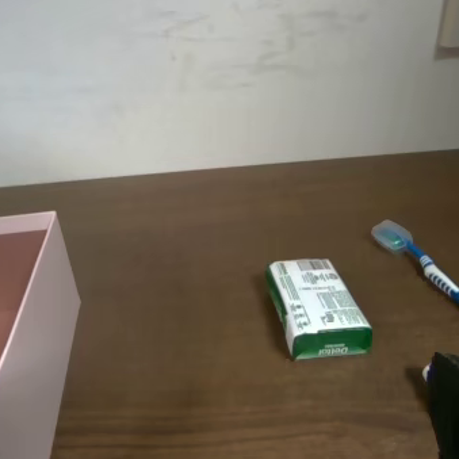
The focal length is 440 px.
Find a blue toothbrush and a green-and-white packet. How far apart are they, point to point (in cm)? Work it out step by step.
Blue toothbrush: at (456, 297), depth ~ 34.5 cm
Green-and-white packet: at (317, 308), depth ~ 31.9 cm
Difference in the image plane ~ 11.9 cm
Depth difference = 34.5 - 31.9 = 2.6 cm
Distance = sqrt(difference in the image plane**2 + depth difference**2) = sqrt(11.9**2 + 2.6**2) = 12.2 cm
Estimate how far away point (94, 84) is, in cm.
57.0
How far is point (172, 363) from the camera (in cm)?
32.0
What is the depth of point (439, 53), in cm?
56.9
